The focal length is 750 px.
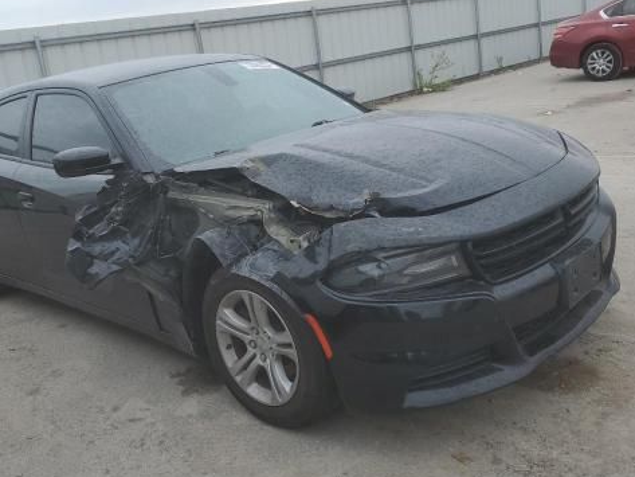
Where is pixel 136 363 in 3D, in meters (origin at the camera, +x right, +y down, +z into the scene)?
(-1.01, 0.69, 4.10)

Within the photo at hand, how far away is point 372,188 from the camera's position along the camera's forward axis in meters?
2.86

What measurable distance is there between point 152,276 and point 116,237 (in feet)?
1.06

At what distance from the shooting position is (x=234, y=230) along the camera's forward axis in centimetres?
310

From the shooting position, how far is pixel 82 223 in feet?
12.5

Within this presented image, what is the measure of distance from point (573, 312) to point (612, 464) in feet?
2.07

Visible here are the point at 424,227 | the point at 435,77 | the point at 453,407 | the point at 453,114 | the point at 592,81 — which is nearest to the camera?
the point at 424,227

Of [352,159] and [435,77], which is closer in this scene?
[352,159]

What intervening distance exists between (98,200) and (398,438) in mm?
1861

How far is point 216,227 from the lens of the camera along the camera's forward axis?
3160mm

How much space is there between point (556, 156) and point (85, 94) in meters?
2.44

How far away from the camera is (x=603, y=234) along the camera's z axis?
3264 mm

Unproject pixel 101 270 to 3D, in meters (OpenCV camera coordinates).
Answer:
(-1.08, 0.16, 3.68)

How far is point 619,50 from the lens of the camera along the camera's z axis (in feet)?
43.4

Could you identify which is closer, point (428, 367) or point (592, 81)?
point (428, 367)

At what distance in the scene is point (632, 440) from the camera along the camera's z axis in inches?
113

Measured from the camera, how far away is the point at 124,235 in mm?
3581

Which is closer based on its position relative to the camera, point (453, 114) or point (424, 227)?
point (424, 227)

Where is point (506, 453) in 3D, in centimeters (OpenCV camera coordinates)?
(72, 82, 289)

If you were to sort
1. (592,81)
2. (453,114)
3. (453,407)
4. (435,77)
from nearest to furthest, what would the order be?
(453,407)
(453,114)
(592,81)
(435,77)

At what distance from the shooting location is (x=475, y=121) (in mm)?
3683

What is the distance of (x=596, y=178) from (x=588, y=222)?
0.74 feet

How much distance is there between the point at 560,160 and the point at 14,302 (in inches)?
158
